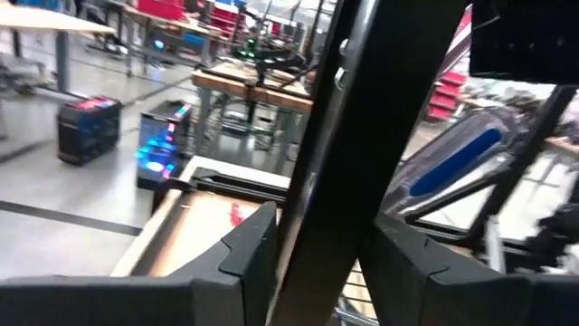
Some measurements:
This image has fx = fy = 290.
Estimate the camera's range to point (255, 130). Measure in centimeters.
287.7 centimeters
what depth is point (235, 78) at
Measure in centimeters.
181.9 centimeters
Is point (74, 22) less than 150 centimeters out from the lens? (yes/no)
no
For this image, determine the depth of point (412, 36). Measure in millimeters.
69 millimeters
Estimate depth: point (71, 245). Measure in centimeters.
135.8 centimeters
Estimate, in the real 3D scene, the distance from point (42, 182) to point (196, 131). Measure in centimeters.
91.7 centimeters
